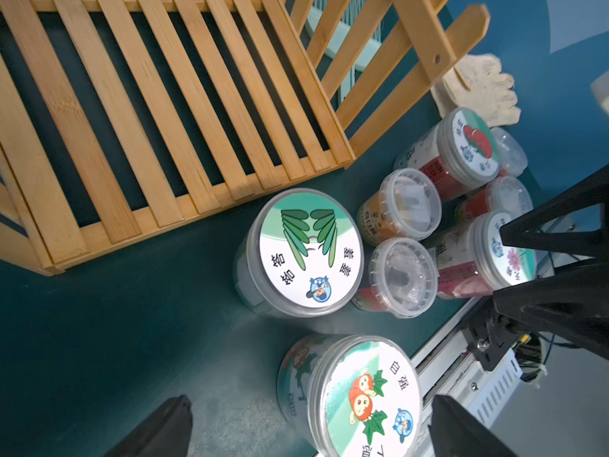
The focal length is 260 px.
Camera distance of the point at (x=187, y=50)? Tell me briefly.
27.2 centimetres from the camera.
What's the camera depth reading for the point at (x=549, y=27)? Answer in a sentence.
It's about 46.0 centimetres away.
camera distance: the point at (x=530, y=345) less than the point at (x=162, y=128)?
no
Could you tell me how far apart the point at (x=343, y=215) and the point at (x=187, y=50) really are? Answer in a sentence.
I get 22.0 centimetres.
